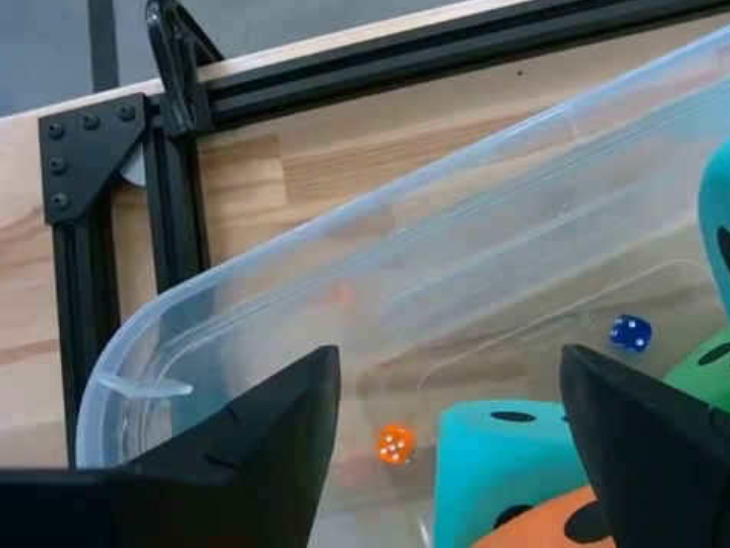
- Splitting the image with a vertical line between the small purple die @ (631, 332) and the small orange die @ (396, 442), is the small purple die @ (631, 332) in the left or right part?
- Right.
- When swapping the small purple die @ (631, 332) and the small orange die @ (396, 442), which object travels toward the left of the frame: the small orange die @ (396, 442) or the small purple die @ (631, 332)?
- The small purple die.
